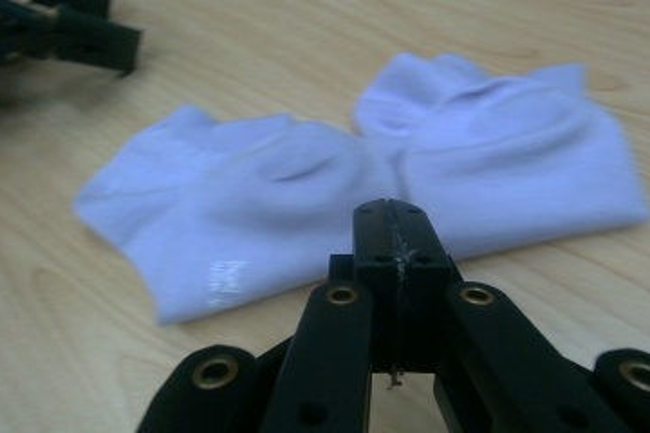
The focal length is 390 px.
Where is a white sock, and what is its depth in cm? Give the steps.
Location: (508, 150)
Opposite edges: (393, 164), (615, 120)
Apparent size = sqrt((615 - 393)^2 + (164 - 120)^2) = 226 px
Real size ≈ 8.4 cm
Depth = focal length * real size / apparent size = 390 * 8.4 / 226 = 14.5 cm
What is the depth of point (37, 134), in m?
0.20
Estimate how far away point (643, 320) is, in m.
0.13
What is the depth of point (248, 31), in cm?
23.1
